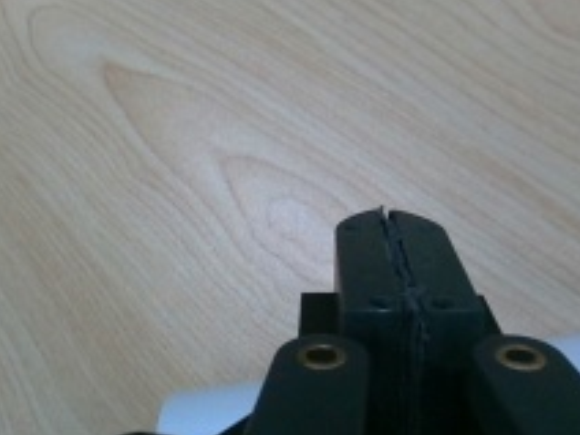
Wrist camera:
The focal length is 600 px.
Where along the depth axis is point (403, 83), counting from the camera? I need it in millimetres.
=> about 170 millimetres
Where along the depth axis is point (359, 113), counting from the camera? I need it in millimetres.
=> about 167 millimetres
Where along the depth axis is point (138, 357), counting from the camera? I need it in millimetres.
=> about 146 millimetres
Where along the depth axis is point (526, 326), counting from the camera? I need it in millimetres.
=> about 132 millimetres
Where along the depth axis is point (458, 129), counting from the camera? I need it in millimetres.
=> about 159 millimetres
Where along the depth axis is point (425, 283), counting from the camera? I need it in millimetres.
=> about 83 millimetres
